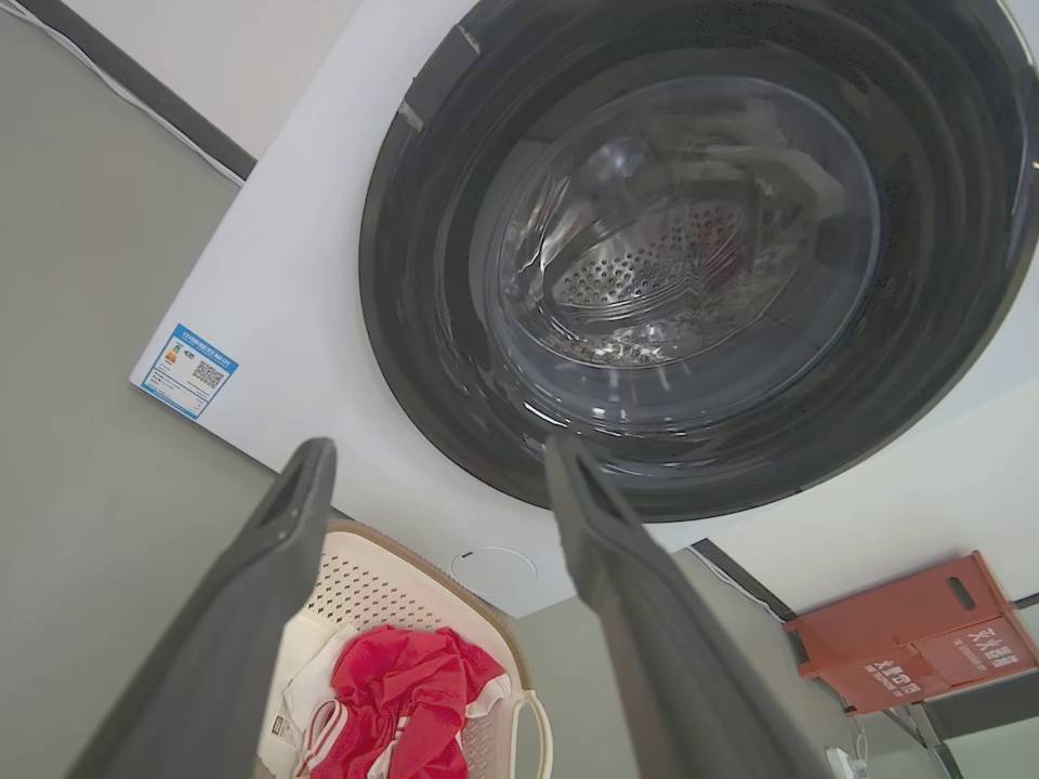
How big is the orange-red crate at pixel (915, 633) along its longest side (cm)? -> 48.1 cm
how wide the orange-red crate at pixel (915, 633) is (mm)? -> 288 mm
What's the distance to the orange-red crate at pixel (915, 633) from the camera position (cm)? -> 122.4 cm
